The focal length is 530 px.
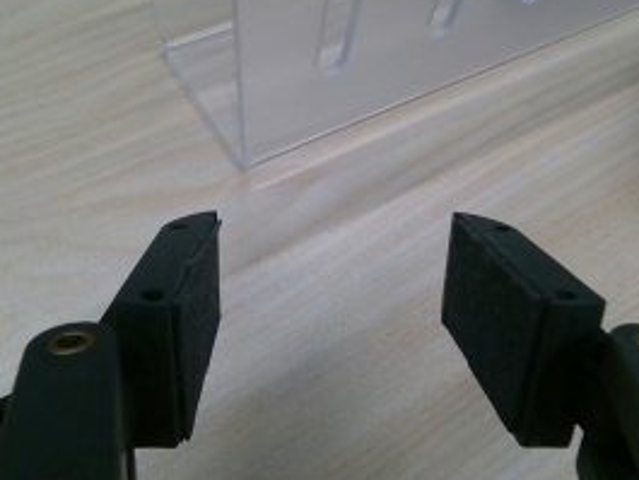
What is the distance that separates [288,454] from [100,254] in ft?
0.25

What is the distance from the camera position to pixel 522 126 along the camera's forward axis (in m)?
0.18

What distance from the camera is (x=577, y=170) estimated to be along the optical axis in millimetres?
177

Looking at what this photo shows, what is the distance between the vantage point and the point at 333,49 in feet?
0.47

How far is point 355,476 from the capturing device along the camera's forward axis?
0.392 feet

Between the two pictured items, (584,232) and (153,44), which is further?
(153,44)

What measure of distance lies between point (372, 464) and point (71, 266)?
95 millimetres

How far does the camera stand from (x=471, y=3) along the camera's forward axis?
0.525 feet

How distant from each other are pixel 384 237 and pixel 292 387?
0.05 meters

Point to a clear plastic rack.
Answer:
[391, 49]

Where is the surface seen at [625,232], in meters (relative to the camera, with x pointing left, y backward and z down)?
(-0.094, -0.164, -0.002)

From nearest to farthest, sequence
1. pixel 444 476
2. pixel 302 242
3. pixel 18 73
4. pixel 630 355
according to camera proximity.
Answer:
1. pixel 630 355
2. pixel 444 476
3. pixel 302 242
4. pixel 18 73

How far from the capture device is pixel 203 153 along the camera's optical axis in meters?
0.17

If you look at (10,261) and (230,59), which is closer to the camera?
(10,261)

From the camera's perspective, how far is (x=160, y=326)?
2.83 inches

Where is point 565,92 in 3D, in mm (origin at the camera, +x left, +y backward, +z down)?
(-90, -197, -54)

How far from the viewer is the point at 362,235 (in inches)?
6.12

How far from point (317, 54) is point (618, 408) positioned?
0.357 feet
